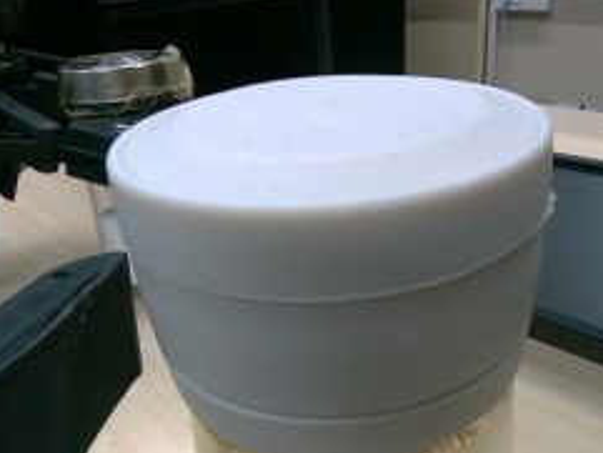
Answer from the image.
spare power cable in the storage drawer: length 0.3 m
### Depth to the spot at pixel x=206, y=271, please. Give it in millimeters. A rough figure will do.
60

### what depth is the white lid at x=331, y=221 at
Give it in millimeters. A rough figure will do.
53

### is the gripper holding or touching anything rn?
It doesn't look like it's gripping anything, though the dark part at the lower left sits close to the big white round object.

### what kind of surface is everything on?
a light wood-look tabletop

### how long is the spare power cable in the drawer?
The spare power cable is 0.3 m long.

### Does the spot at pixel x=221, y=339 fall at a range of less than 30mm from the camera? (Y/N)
N

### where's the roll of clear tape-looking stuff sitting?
on a black part, upper left

